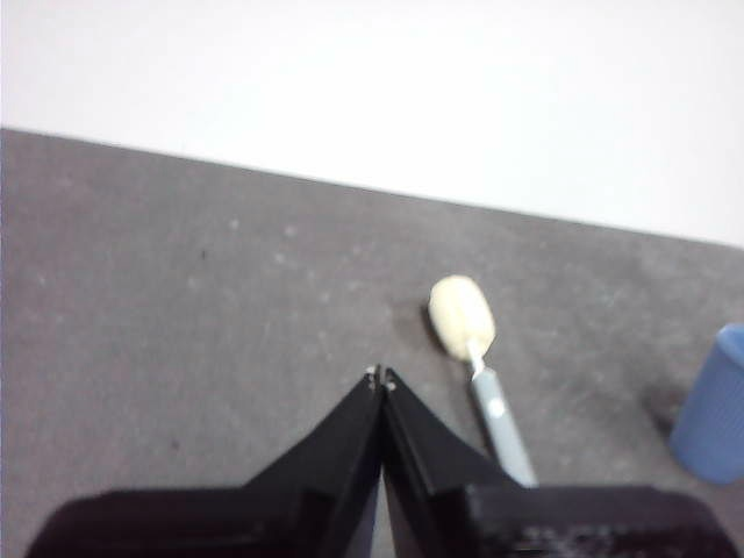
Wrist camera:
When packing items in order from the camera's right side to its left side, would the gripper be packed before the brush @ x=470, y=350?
no

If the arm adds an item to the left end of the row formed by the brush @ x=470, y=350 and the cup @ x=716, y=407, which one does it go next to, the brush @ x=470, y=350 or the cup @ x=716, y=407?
the brush

